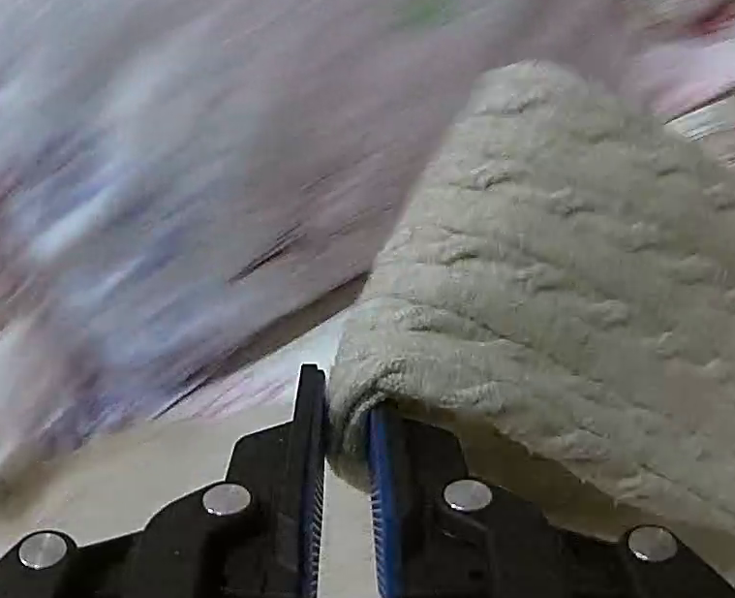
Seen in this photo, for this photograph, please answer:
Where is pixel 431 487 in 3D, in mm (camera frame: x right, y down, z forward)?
(9, 27, 83)

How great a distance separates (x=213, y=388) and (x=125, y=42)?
0.703 ft

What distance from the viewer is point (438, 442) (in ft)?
0.308

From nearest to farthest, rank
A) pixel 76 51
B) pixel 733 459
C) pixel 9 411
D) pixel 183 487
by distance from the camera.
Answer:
pixel 733 459 < pixel 76 51 < pixel 183 487 < pixel 9 411

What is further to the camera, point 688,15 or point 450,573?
point 688,15

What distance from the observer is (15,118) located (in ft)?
0.909

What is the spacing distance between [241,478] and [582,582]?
0.051 metres

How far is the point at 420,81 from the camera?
0.259 meters

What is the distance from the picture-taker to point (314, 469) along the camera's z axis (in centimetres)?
8.9

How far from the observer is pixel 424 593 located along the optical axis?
6.7cm

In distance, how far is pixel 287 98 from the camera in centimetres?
26.2

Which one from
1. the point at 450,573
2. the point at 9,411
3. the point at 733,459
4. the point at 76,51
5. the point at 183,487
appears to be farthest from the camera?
the point at 9,411

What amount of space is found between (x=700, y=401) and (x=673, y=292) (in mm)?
22

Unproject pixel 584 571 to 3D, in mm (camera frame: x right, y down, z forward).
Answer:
(28, 36, 69)

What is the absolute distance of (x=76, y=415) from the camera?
371mm

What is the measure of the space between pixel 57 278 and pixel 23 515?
0.184 metres

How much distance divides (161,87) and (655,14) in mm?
320

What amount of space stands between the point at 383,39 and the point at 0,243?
0.933ft

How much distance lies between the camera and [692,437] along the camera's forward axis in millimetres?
102

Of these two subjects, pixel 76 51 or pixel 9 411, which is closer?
pixel 76 51

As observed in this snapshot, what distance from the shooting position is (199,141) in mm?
273

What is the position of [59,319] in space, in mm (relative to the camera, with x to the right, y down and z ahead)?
(-207, 18, 368)
